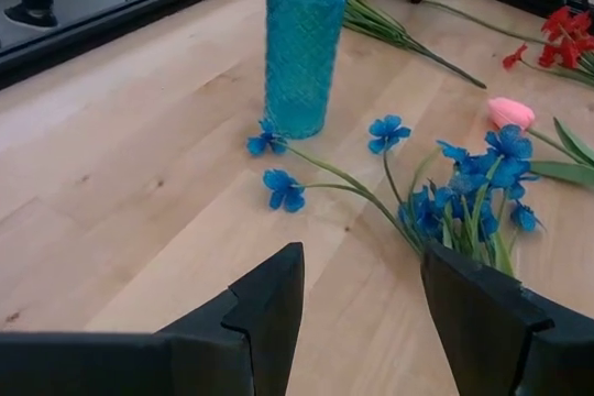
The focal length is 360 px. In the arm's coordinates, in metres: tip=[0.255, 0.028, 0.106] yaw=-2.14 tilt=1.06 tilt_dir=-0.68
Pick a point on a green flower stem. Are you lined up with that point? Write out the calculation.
Green flower stem: pixel (350, 188)
Where the gripper would land if lowered vertically: (307, 372)
Error right in the picture: about 0.027 m
Error up in the picture: about 0.135 m
Picture right, in the arm's axes = (cos(yaw), sin(yaw)) = (cos(-2.14), sin(-2.14)) = (-0.539, -0.842)
Picture up, in the arm's axes = (-sin(yaw), cos(yaw)) = (0.842, -0.539)
Move = error right * picture right + error up * picture up = 0.027 * (-0.539, -0.842) + 0.135 * (0.842, -0.539) = (0.099, -0.095) m
Goal = tip + move = (0.255, 0.028) + (0.099, -0.095) = (0.354, -0.067) m
Length of the move = sqrt(0.099^2 + (-0.095)^2) = 0.137 m
Lined up (within 0.02 m)? 0.137 >= 0.02, so no
